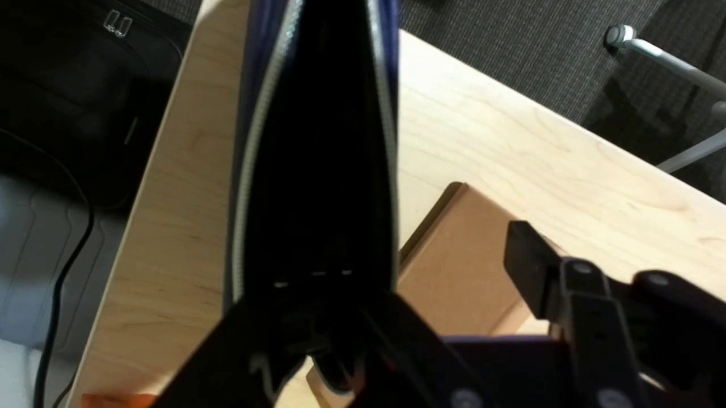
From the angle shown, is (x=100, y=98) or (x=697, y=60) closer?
(x=100, y=98)

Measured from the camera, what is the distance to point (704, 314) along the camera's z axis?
101 millimetres

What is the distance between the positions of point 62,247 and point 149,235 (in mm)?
719

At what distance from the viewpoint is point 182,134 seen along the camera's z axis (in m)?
0.218

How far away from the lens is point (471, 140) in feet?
0.800

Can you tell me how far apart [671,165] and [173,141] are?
3.484ft

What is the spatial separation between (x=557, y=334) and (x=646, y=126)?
3.909 feet

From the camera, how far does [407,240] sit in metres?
0.248

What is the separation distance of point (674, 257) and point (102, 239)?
0.873m

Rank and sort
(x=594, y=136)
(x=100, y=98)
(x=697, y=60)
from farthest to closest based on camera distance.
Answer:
(x=697, y=60) > (x=100, y=98) > (x=594, y=136)

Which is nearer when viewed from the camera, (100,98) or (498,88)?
(498,88)

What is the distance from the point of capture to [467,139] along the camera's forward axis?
0.797 feet

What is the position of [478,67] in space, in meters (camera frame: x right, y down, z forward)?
(0.264, -0.321, 0.964)

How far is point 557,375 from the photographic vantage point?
0.277ft

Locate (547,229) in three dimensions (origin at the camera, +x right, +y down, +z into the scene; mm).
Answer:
(119, 16, 271)

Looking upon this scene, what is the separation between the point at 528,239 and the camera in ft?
0.477

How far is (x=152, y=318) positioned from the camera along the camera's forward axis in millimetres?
245

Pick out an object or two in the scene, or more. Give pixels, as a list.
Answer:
- purse (323,158)
